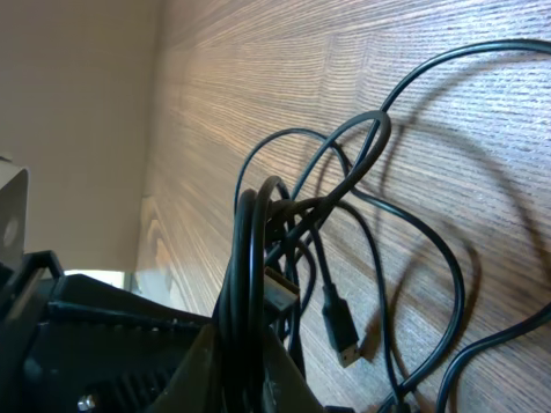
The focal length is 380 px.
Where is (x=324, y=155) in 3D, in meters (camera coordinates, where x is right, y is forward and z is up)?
(0.030, 0.238, 0.032)

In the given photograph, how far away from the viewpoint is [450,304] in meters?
0.160

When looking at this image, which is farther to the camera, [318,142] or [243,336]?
[318,142]

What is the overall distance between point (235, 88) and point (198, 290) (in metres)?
0.242

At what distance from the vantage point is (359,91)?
21.2cm

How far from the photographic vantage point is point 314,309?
242mm

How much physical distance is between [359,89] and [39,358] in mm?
194

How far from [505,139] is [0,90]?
0.792m

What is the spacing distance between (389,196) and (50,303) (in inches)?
6.21

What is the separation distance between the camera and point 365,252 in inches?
8.03

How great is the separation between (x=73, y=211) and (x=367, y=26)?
74.4 cm

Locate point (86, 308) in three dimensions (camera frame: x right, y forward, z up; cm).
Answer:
(-7.3, 13.7, -3.9)

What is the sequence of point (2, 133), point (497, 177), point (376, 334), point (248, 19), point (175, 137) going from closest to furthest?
point (497, 177) → point (376, 334) → point (248, 19) → point (175, 137) → point (2, 133)

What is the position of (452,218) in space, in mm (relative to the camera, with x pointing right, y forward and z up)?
(72, 161, -5)

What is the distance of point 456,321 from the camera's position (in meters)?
0.156

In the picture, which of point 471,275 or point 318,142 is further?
point 318,142

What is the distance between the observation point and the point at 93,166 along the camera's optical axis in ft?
2.470

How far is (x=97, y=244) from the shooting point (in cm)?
81.4

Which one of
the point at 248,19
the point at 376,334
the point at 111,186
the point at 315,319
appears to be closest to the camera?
the point at 376,334

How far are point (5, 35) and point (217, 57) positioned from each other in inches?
18.99

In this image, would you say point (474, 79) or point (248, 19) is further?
point (248, 19)

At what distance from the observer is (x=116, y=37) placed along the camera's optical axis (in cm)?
70.4

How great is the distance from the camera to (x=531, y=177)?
5.33 inches
